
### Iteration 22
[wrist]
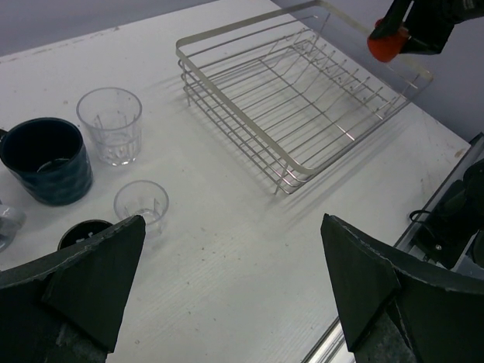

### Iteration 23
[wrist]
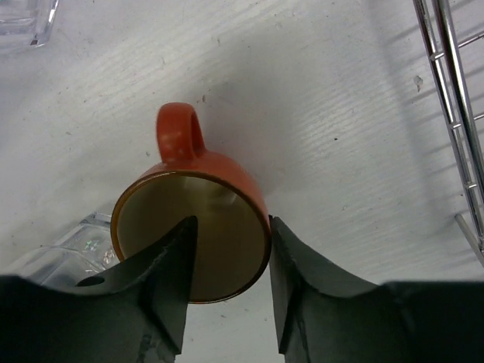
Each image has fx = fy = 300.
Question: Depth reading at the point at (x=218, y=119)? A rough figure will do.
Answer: 15 centimeters

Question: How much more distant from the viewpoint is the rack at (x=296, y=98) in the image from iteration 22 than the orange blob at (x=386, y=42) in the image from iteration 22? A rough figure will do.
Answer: 11 centimeters

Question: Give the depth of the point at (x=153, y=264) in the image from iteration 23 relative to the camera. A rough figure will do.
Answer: 9 centimeters

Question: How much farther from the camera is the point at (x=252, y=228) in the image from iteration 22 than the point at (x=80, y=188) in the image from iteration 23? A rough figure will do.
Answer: 27 centimeters

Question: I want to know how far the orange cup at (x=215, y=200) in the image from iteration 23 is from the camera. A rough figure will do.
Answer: 15 centimeters

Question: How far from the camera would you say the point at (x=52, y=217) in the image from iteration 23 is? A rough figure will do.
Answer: 19 centimeters

